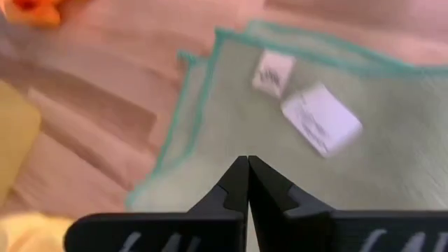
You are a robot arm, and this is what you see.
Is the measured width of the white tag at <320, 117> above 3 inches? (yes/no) no
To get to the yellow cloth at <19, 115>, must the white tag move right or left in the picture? left
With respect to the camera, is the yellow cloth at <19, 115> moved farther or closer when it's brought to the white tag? closer
